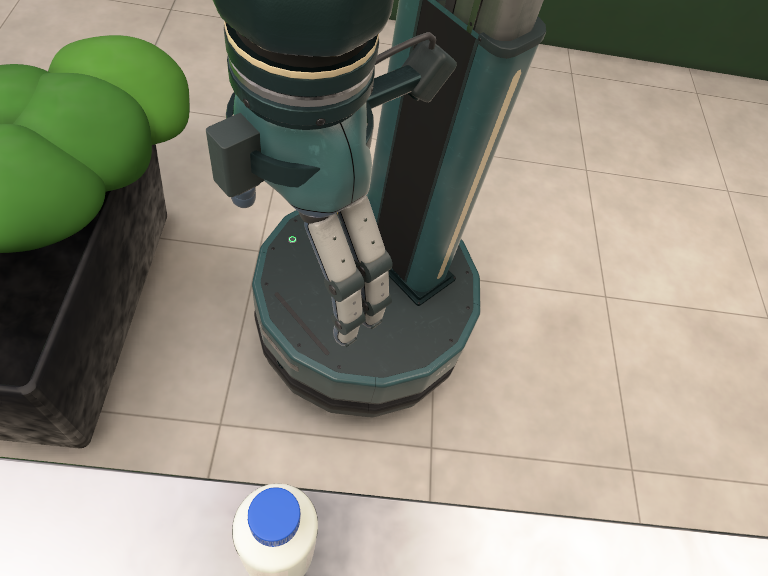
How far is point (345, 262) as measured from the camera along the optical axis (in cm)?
29.3

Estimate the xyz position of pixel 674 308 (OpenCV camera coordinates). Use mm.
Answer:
(847, 60, 1743)

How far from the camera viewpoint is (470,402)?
1.504 metres

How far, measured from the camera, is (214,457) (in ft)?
4.435

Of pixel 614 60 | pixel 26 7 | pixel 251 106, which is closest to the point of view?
pixel 251 106

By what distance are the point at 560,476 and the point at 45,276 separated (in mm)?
1372

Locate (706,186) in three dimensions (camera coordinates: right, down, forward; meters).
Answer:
(1.097, -0.345, 2.035)

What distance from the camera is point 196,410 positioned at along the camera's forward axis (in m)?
1.403

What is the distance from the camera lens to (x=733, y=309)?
176.9 cm

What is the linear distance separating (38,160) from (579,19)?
6.442 feet

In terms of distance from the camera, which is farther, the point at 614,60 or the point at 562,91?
the point at 614,60

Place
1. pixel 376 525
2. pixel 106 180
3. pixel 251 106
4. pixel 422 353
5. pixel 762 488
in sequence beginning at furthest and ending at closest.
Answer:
pixel 762 488, pixel 422 353, pixel 106 180, pixel 376 525, pixel 251 106

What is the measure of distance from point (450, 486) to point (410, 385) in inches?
11.36

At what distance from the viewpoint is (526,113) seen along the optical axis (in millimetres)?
2114

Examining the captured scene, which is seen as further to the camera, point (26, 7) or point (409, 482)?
point (26, 7)

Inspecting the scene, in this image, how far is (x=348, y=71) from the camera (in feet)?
0.726

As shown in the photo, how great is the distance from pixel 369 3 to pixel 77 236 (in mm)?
1613

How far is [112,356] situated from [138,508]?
0.991m

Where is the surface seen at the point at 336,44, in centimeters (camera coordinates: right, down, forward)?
(-1.6, -8.3, 20.3)

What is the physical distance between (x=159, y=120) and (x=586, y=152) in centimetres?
142.6

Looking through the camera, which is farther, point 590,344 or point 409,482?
point 590,344

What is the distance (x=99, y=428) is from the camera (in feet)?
4.438

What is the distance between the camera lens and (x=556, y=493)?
4.625 feet
